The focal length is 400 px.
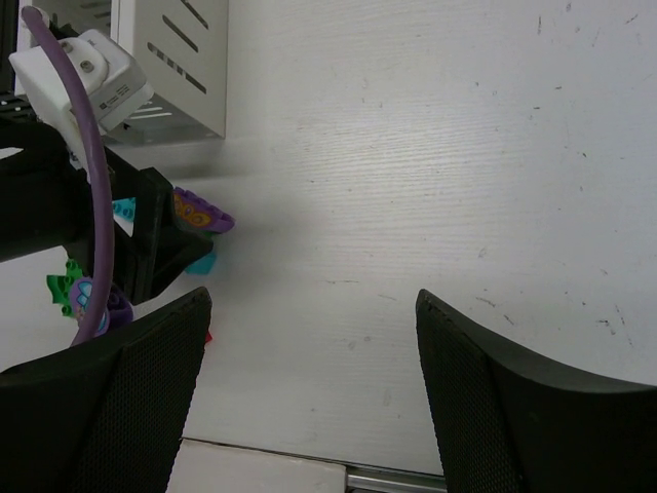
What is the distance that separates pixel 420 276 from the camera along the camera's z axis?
13.39 inches

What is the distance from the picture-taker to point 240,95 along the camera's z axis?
0.397m

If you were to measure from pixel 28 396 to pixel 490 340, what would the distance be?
0.091 m

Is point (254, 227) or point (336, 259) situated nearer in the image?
point (336, 259)

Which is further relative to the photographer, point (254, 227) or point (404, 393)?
point (254, 227)

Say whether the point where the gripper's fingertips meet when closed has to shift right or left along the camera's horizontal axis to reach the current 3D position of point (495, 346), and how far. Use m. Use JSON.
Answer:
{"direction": "right", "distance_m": 0.044}

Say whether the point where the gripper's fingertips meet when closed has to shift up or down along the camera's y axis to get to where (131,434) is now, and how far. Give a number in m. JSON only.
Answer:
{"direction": "down", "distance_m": 0.025}

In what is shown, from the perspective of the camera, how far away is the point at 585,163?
310mm

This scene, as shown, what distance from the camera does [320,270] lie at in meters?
0.364

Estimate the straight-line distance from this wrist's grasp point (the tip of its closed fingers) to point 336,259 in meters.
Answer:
0.212

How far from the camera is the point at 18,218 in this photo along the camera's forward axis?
220mm

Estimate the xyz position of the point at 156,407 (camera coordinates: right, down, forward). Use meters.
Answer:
(-0.044, 0.040, 0.103)

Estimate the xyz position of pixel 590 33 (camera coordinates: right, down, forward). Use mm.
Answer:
(207, -173, 315)

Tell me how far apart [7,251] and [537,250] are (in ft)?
1.175

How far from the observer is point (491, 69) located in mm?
334

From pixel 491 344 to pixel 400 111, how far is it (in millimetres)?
299

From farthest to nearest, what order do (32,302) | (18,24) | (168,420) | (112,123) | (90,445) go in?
(32,302) → (18,24) → (112,123) → (168,420) → (90,445)

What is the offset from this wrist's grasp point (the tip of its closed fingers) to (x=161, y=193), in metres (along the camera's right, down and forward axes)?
(-0.091, -0.051, 0.083)

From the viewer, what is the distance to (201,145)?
1.330 ft

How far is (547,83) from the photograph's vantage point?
0.321 metres

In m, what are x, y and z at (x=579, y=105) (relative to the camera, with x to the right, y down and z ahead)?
(0.198, -0.116, 0.314)

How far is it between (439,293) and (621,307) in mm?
133

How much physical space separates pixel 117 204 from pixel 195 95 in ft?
0.464

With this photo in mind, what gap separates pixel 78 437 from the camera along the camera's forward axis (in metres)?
0.071

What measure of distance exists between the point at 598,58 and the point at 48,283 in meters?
0.560

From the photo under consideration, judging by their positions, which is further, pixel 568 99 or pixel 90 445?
pixel 568 99

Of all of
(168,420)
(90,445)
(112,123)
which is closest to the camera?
(90,445)
